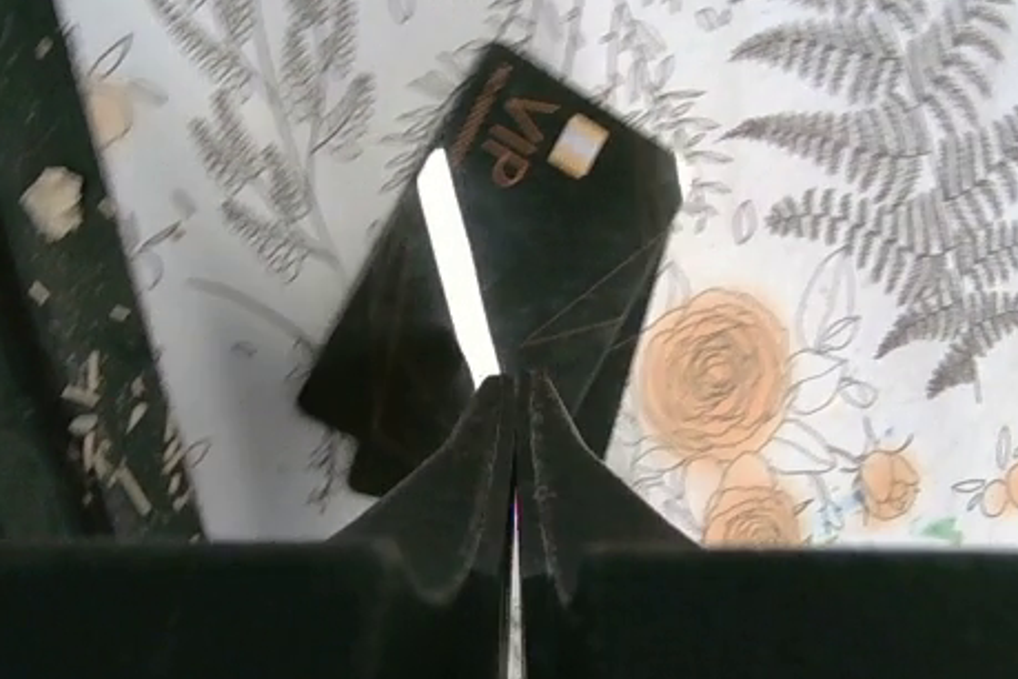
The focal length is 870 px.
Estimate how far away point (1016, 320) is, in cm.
22.5
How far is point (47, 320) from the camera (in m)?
0.17
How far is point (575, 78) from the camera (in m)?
0.19
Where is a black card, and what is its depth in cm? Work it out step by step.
Pixel: (560, 196)
Edges: (379, 242), (628, 369)
Size in the image = √((628 - 379)² + (369 - 242)²) = 280 px
Real size ≈ 6.1 cm
Distance from the camera = focal length · real size / size in the image = 870 · 6.1 / 280 = 19.0 cm
